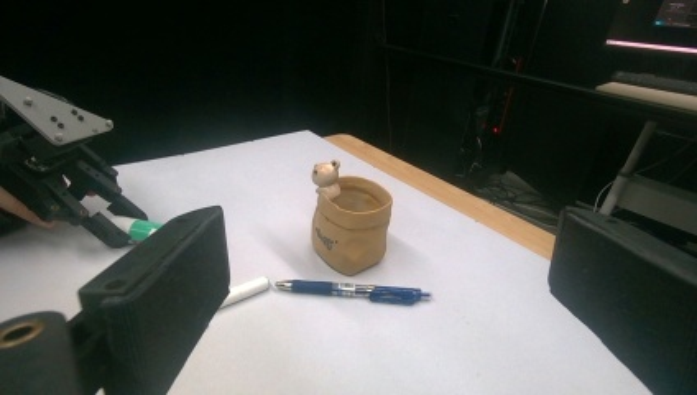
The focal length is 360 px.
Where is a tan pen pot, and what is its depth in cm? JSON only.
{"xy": [352, 218], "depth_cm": 33.1}
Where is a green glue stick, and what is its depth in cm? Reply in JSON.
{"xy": [138, 227], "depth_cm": 36.8}
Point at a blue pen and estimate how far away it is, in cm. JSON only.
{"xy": [395, 295], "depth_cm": 33.9}
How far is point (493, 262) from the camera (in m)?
0.41
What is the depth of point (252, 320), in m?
0.31
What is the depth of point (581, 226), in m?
0.08
